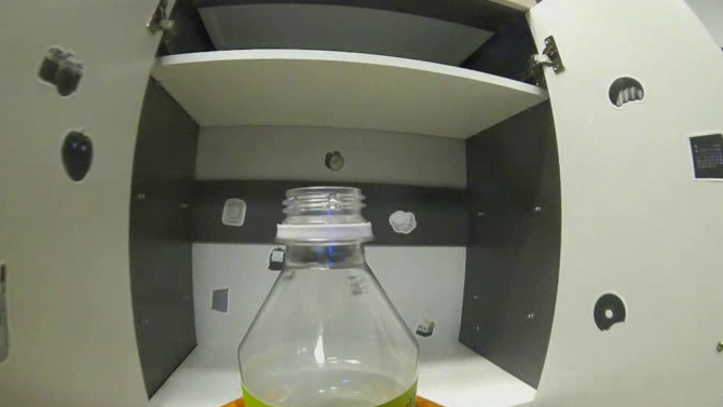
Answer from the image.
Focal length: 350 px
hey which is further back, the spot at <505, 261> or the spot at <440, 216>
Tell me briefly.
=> The spot at <440, 216> is the more distant one.
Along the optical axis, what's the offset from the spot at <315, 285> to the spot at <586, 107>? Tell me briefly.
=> It's 20.8 centimeters farther away.
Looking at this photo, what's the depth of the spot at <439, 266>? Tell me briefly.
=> Roughly 58.7 centimeters from the viewpoint.
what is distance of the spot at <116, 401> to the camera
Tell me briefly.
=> Close to 18.4 centimeters.
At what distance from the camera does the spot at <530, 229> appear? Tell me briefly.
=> It's about 42.0 centimeters away.
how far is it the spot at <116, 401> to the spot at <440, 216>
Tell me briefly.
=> Somewhere around 55.9 centimeters.
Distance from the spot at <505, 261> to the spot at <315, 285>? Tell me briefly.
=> roughly 44.3 centimeters
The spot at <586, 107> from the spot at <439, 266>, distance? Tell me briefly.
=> ~38.9 centimeters
